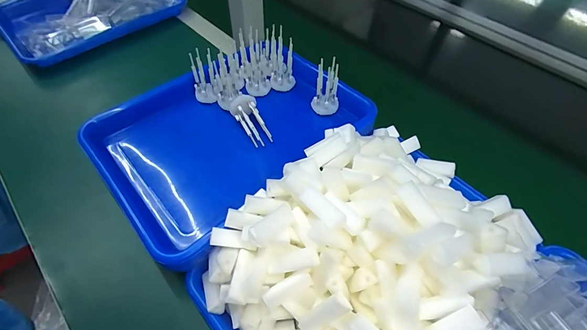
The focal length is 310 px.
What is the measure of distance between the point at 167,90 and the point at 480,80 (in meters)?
1.382

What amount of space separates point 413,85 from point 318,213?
1.406m

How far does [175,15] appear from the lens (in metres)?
0.686

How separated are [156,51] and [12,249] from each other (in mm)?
808

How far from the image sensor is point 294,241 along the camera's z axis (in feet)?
0.975

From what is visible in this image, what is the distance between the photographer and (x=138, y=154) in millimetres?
445

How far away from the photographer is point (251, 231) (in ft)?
0.861

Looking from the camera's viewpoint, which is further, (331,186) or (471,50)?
(471,50)

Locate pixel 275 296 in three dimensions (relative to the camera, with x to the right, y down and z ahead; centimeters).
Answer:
(-1.6, 11.5, 26.6)

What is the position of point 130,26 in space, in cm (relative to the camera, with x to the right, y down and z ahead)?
(-34.2, -28.9, 63.6)

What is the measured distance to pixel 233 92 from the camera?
0.452 metres

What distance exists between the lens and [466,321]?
24.0 centimetres

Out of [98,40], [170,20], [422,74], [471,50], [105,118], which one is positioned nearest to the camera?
[105,118]

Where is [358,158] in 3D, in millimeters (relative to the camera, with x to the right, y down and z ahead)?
(71, -7, 336)

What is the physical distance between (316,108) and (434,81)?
4.085 ft

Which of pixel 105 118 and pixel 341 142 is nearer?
pixel 341 142

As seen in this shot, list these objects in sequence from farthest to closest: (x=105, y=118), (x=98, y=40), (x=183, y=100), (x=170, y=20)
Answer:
(x=170, y=20) > (x=98, y=40) > (x=183, y=100) > (x=105, y=118)

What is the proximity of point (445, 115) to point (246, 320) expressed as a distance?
1.511 meters

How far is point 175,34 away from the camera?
0.619 meters

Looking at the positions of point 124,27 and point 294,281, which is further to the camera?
point 124,27

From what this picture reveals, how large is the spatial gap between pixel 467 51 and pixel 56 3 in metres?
1.430

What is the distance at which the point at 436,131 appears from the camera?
1534 mm

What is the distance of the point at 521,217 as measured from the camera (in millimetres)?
331
